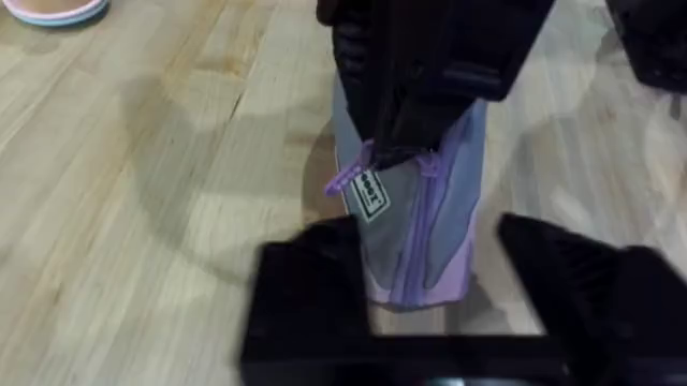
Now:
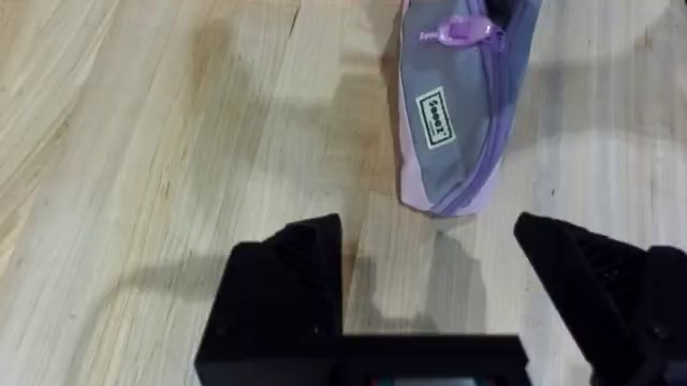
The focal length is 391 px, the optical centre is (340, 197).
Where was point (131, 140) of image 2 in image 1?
[25, 235]
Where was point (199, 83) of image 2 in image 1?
[120, 169]
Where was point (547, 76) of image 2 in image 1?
[514, 151]
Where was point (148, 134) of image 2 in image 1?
[48, 227]
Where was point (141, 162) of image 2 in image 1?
[31, 260]
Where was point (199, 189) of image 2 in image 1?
[99, 290]
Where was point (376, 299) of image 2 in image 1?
out of view
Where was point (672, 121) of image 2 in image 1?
[660, 189]
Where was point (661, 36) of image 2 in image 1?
[622, 109]
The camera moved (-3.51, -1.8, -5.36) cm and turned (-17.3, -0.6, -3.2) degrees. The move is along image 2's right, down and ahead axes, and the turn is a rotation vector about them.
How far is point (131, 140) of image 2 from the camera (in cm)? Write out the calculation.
In image 1: (25, 235)
Lens distortion: small
Corrected for the turn = (25, 235) rotated by (17.3, 0.6, 3.2) degrees = (26, 98)
Disparity in x = 26 - 131 = -105 px
Pixels from centre = 26 - 340 = -314 px
Depth = (focal length * move right - pixels from centre * move ahead) / disparity = (391 * (-3.51) - (-314) * (-5.36)) / (-105) = (-1372.41 - 1683.04) / (-105) = -3055.45 / (-105) = 29.1 cm
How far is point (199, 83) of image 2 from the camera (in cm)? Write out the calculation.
In image 1: (120, 169)
Lens distortion: small
Corrected for the turn = (120, 169) rotated by (17.3, 0.6, 3.2) degrees = (114, 31)
Disparity in x = 114 - 199 = -85 px
Pixels from centre = 114 - 340 = -226 px
Depth = (focal length * move right - pixels from centre * move ahead) / disparity = (391 * (-3.51) - (-226) * (-5.36)) / (-85) = (-1372.41 - 1211.36) / (-85) = -2583.77 / (-85) = 30.4 cm
